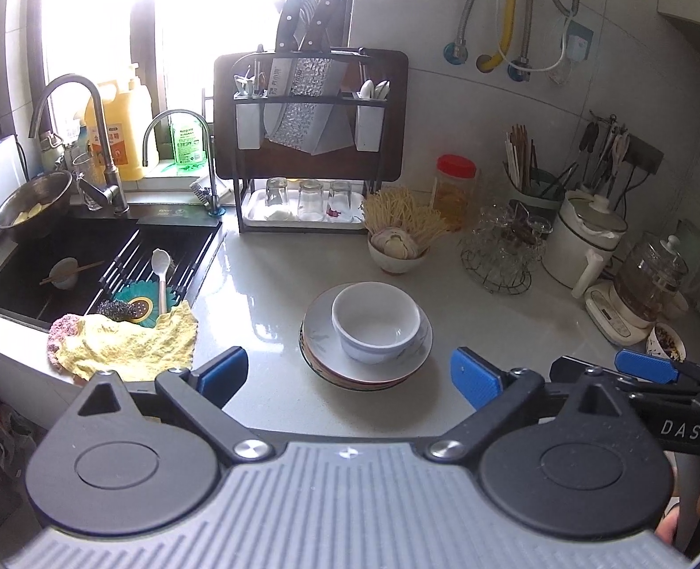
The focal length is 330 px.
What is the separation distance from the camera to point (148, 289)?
2.083 feet

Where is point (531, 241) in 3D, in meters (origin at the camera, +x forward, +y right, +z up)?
(0.542, 0.333, 0.077)

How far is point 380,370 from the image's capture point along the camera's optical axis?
42.3 cm

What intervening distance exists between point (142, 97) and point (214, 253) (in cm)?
50.8

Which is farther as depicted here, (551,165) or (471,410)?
(551,165)

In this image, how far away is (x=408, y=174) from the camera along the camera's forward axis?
771 millimetres

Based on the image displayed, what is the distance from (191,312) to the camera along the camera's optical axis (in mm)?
509

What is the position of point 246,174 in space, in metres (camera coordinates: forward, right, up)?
(0.676, -0.227, 0.239)

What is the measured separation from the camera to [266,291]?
0.57m

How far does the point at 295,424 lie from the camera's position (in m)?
0.40

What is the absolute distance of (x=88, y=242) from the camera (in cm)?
73.6

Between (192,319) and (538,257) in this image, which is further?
(538,257)

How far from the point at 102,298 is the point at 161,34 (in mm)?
692

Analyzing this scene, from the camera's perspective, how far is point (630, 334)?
20.22 inches

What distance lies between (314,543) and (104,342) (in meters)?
0.54

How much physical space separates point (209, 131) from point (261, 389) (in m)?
0.52

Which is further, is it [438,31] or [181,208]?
[181,208]
